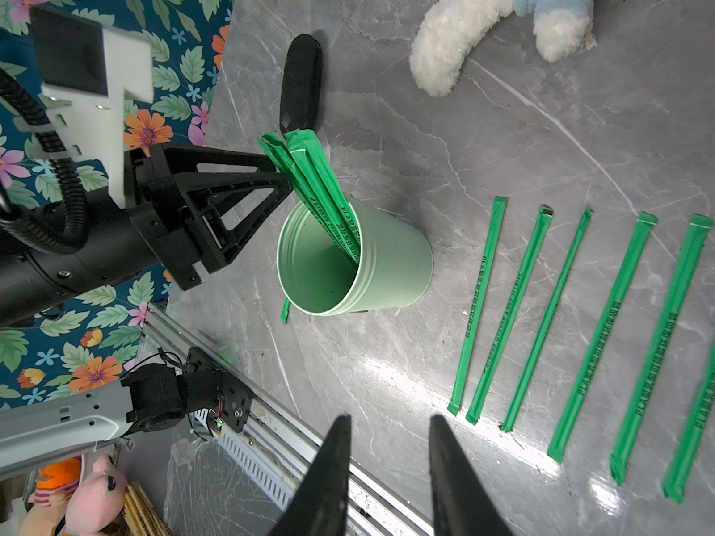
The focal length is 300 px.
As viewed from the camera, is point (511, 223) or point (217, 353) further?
point (217, 353)

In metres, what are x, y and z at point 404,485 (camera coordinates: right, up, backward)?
(0.059, -0.250, -0.374)

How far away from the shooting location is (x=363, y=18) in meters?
0.46

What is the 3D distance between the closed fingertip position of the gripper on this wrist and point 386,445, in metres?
0.34

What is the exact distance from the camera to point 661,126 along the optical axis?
25.3 centimetres

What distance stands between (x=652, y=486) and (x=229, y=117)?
808 millimetres

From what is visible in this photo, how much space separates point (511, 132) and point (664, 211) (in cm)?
16.0

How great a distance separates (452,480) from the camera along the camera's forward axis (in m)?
0.07

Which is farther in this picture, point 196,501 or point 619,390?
point 196,501

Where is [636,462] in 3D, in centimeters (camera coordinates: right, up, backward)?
(24.6, -16.1, -25.1)

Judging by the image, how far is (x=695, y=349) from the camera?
233mm

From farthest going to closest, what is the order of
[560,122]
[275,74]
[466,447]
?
[275,74] → [466,447] → [560,122]

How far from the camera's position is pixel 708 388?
226 mm

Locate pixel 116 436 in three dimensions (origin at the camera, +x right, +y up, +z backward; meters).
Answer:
(-0.328, -0.215, -0.446)

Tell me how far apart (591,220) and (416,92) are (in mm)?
262

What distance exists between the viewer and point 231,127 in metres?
0.64

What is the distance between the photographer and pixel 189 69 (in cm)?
69.0

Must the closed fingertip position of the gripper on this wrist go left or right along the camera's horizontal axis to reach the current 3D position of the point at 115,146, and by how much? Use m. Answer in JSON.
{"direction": "left", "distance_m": 0.146}

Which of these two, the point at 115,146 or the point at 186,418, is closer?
the point at 115,146

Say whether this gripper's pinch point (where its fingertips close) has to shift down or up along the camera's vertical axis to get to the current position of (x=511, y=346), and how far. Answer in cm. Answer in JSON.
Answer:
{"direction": "down", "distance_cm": 3.0}

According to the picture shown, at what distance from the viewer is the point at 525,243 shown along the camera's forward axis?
0.31 m

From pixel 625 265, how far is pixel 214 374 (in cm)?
63.1

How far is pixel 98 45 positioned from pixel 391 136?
32.2cm

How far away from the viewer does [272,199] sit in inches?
9.84

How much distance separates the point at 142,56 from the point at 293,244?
0.18 m

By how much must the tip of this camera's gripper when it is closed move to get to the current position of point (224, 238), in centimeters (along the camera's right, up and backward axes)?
(-10.9, 7.0, -14.4)

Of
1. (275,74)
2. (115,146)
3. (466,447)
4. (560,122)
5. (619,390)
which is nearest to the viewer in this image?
(115,146)
